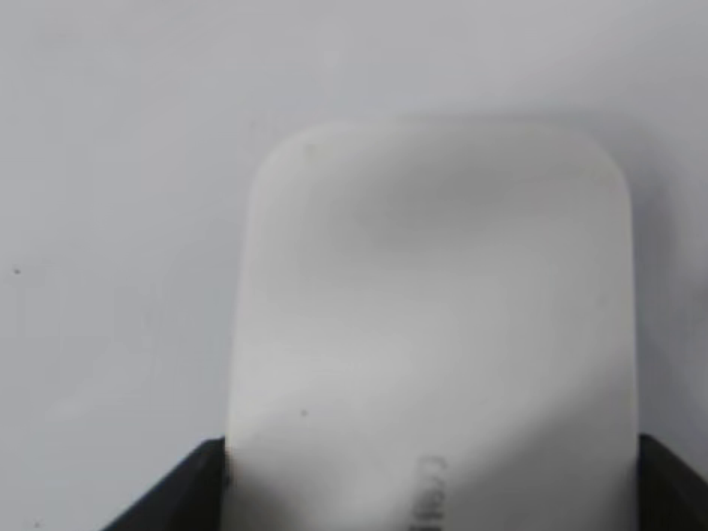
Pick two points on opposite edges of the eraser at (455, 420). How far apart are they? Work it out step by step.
Actual size ≈ 6.0 cm
Edges: (228, 420), (636, 420)
Apparent size = 636 − 228 = 408 px
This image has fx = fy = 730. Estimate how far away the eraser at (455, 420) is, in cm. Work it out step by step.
Distance from the camera = focal length × actual size / apparent size = 730 × 6.0 / 408 = 10.7 cm
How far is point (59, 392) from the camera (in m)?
0.158
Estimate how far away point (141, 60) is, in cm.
16.6
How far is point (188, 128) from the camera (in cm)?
16.4
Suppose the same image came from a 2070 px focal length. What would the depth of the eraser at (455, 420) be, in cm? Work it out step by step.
Distance from the camera = focal length × actual size / apparent size = 2070 × 6.0 / 408 = 30.4 cm
